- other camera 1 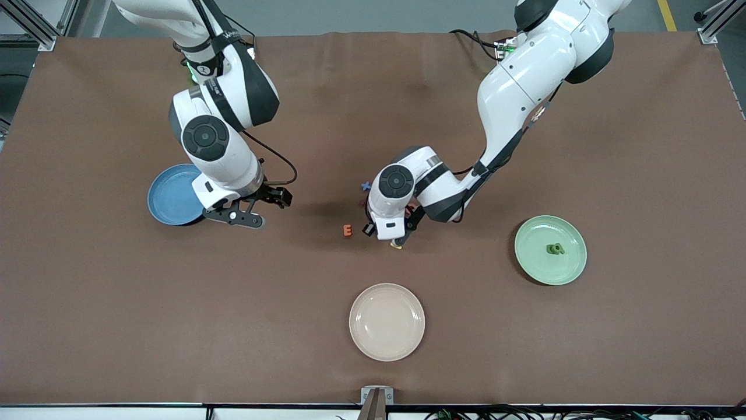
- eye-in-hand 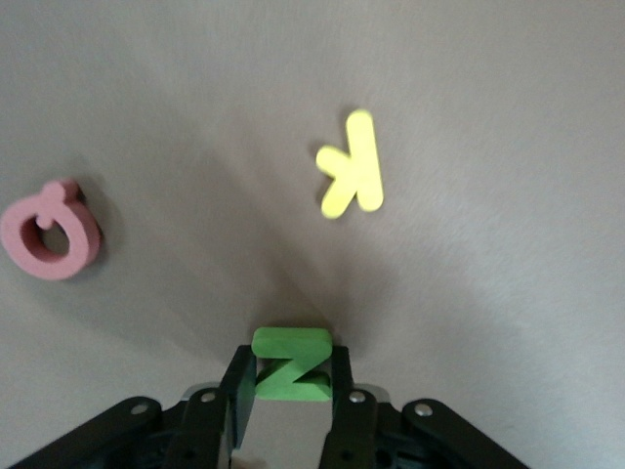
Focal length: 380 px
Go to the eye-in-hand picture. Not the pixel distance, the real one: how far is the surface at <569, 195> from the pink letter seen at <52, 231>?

19.7cm

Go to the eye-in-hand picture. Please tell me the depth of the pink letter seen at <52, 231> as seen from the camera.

14.5cm

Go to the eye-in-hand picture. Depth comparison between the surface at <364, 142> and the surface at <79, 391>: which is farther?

the surface at <79, 391>

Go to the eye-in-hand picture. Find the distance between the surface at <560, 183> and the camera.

13.8cm

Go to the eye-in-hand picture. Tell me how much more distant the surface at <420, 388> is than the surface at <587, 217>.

2.3cm

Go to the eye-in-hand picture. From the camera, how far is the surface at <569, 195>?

13.9cm

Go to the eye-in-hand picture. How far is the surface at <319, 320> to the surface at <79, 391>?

11.3cm

